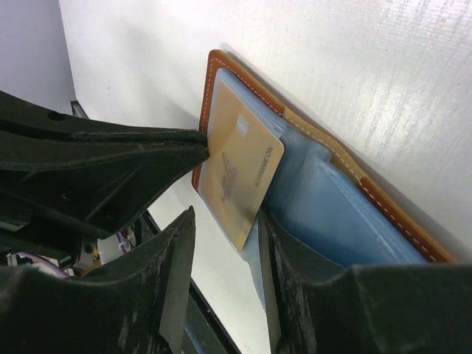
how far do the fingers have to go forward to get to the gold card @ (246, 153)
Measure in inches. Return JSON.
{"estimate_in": 0.7}
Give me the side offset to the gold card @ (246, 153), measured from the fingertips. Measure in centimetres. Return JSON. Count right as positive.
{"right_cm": 1.0}
